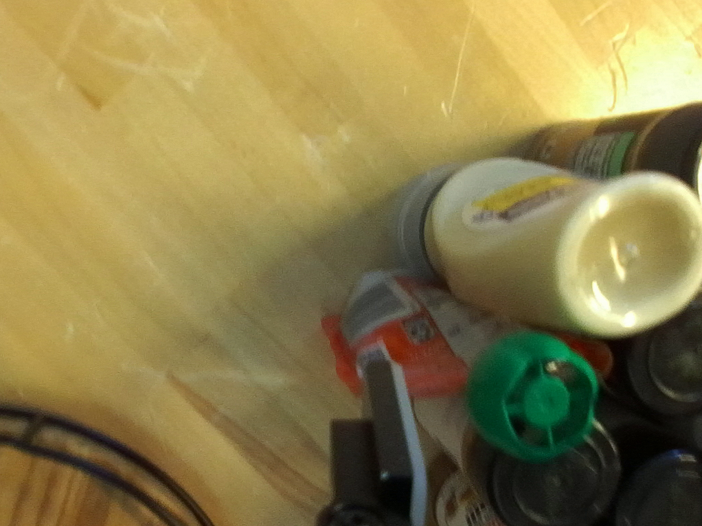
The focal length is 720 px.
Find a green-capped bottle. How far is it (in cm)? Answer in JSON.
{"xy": [532, 395], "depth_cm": 17.6}
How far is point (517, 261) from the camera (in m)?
0.194
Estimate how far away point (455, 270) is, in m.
0.233
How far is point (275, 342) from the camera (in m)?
0.314
